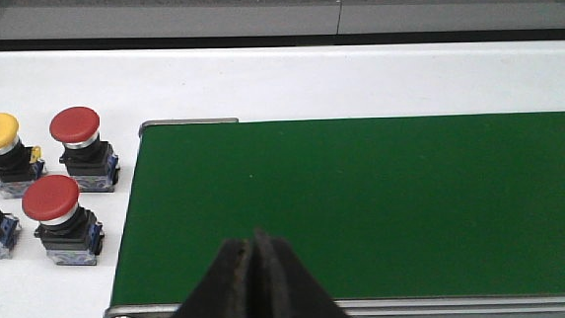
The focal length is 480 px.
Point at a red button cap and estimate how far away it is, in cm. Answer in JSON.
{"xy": [75, 125], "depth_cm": 37.8}
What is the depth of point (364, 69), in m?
0.53
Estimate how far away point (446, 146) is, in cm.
36.1
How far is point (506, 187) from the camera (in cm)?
33.5
